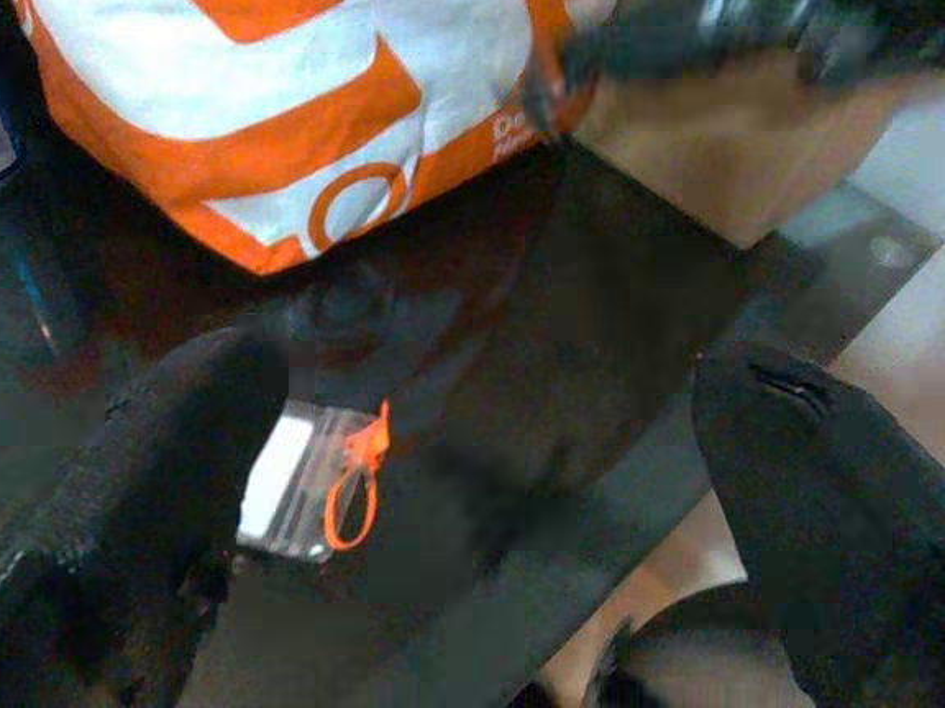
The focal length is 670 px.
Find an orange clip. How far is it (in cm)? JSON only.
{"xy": [366, 446], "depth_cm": 26.1}
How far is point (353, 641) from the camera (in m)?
0.225
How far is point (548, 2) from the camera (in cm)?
31.3
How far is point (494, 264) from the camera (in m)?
0.345
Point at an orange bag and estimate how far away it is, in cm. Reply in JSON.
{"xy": [294, 81], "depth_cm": 25.7}
